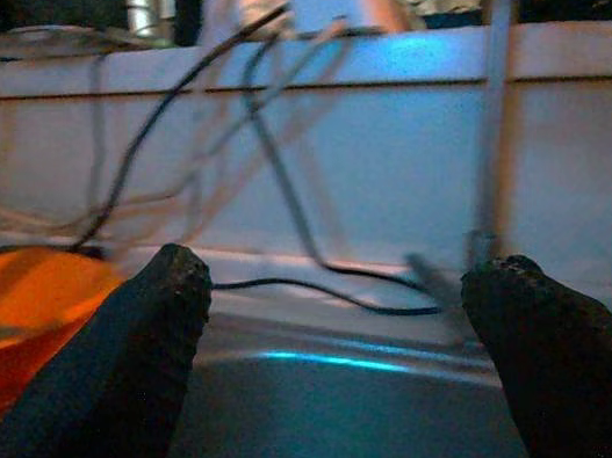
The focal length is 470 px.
How far from the camera would you say pixel x=372, y=33 is?
Pixel x=372, y=33 sits 36.5 cm from the camera.

How much distance separates the camera from pixel x=62, y=377?
Seen from the camera, pixel x=62, y=377 lies at a depth of 6.1 cm.

Check whether the distance from the camera to pixel x=122, y=255 is below 97 cm. Reply YES or NO.
YES

Calculate the distance from pixel x=210, y=202 to pixel x=372, y=33.
The Euclidean distance from pixel x=210, y=202 to pixel x=372, y=33 measures 22.1 cm.

camera to pixel x=210, y=202 distance pls
Pixel x=210, y=202 appears at a camera distance of 46.8 cm.

